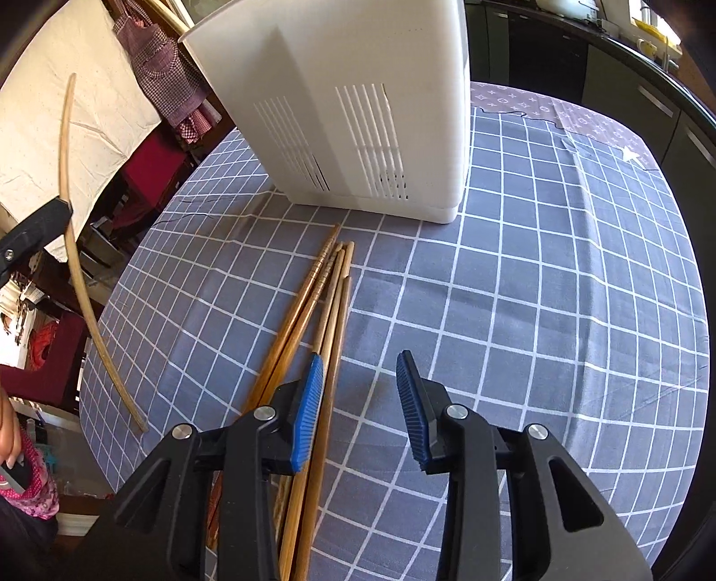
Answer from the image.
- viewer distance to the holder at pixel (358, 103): 10 centimetres.
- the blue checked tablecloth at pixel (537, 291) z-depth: 13 centimetres.
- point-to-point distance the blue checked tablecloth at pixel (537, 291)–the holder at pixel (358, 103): 13 centimetres.
